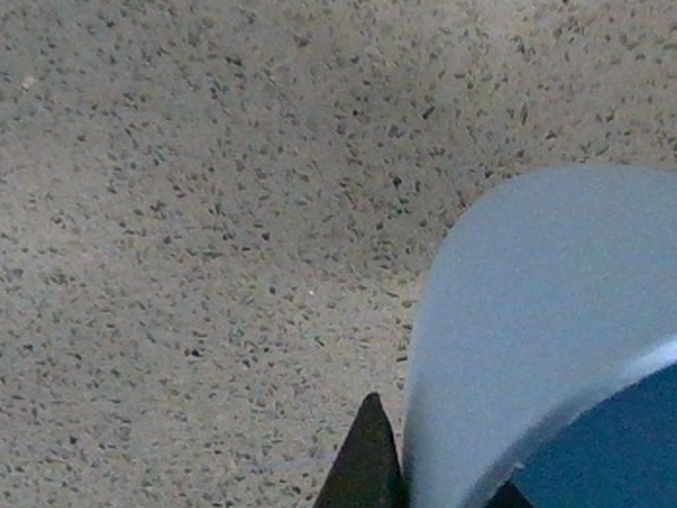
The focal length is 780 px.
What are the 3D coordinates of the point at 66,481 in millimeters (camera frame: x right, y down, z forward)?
(-84, 71, 237)

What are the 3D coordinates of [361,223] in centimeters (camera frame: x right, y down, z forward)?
(0.7, -0.9, 22.6)

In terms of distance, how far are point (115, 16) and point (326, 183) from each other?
0.082 meters

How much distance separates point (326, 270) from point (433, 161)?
44mm

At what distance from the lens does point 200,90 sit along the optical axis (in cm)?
23.0

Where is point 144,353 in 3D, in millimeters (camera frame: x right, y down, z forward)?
(-59, 30, 233)

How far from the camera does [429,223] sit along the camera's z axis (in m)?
0.225

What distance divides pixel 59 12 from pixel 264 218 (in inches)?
3.51

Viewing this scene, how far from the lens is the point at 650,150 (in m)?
0.218

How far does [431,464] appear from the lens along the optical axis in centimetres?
7.9

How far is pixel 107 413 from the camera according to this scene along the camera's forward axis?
0.235 metres

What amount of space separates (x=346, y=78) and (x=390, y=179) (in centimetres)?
3.2

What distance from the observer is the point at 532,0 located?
221mm

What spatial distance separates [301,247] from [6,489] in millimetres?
120

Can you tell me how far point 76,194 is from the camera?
0.234 meters

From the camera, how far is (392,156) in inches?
8.86

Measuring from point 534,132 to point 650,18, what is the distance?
45 millimetres

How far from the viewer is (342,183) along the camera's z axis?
0.226 meters
